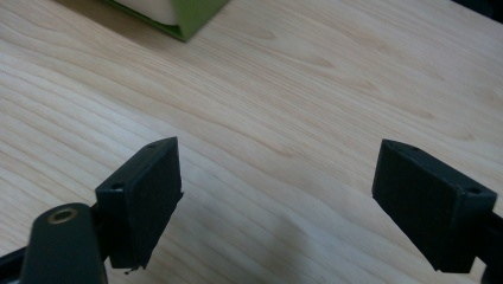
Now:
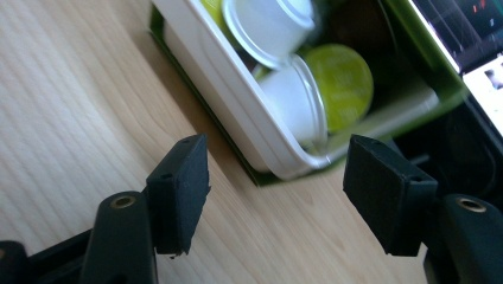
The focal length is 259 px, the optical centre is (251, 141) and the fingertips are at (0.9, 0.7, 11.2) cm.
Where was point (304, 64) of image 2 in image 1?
out of view
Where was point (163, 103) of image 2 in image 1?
[45, 10]
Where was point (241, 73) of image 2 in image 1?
out of view
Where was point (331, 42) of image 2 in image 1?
out of view
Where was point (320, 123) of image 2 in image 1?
out of view
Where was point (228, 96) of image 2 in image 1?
out of view
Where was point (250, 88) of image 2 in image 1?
out of view
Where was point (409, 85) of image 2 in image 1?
out of view
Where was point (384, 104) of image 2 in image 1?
out of view
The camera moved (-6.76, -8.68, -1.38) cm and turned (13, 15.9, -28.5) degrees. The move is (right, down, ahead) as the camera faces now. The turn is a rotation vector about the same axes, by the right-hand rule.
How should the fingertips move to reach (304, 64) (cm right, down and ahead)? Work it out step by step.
Match in image 1: out of view, so can't triangulate
Estimated depth ≈ 13.7 cm
Right of the camera = (x − centre x) × depth ÷ focal length = (304 − 251) × 13.7 ÷ 259 = 2.8 cm
Down from the camera = (y − centre y) × depth ÷ focal length = (64 − 141) × 13.7 ÷ 259 = -4.1 cm
Offset = (right, down, depth) − fingertips = (2.8, -4.1, 13.7) − (0.9, 0.7, 11.2) = (1.9, -4.8, 2.5) cm
Between the fingers? no
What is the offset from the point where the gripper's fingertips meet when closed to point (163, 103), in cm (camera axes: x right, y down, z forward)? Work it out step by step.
Match in image 1: (45, 10)
Lens distortion: small
With the camera's turn undone = (45, 10) rotated by (-13, -15.9, 28.5) degrees = (35, -52)
Parallax in y = -52 − 103 = -155 px
Pixels from centre = -52 − 141 = -193 px
Depth = (focal length × move down − pixels from centre × move ahead) ÷ parallax = (259 × (-8.68) − (-193) × (-1.38)) ÷ (-155) = (-2248.12 − 266.34) ÷ (-155) = -2514.46 ÷ (-155) = 16.2 cm
Right of the camera = (x − centre x) × depth ÷ focal length = (163 − 251) × 16.2 ÷ 259 = -5.5 cm
Down from the camera = (y − centre y) × depth ÷ focal length = (103 − 141) × 16.2 ÷ 259 = -2.4 cm
Offset = (right, down, depth) − fingertips = (-5.5, -2.4, 16.2) − (0.9, 0.7, 11.2) = (-6.4, -3.1, 5.0) cm
Between the fingers? no
